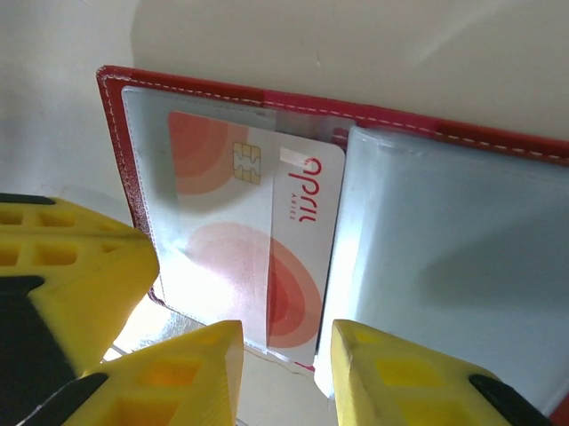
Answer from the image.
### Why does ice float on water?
Ice is less dense than liquid water.

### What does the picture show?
A yellow gripper is over an open red-edged card holder with clear sleeves, one of which holds a white and red-orange card with a chip.

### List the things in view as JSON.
["yellow gripper fingers", "open card holder", "clear plastic sleeves", "chip card", "pale surface"]

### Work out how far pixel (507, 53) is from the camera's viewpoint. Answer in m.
about 0.066 m

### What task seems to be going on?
The gripper seems to be handling a card in a card holder, either putting it in or taking it out.

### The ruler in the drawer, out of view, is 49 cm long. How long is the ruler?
49 cm

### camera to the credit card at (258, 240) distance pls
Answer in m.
about 0.110 m

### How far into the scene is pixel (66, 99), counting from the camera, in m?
about 0.135 m

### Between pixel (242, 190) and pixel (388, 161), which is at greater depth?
pixel (242, 190)

